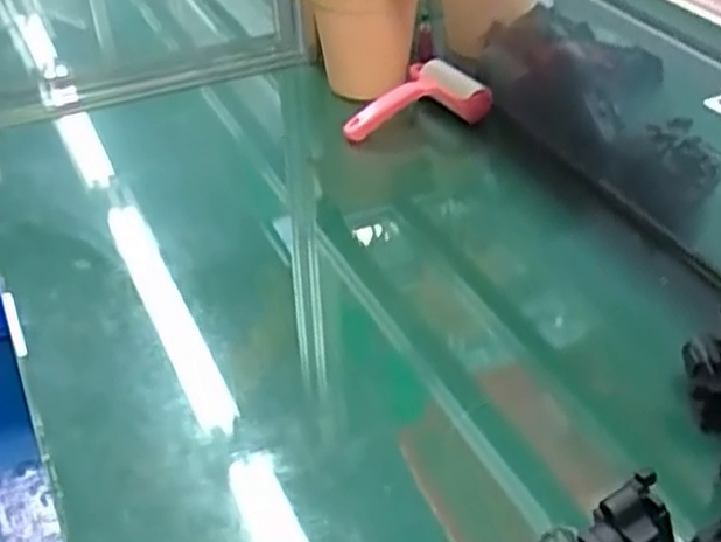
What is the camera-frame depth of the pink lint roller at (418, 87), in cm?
104.7
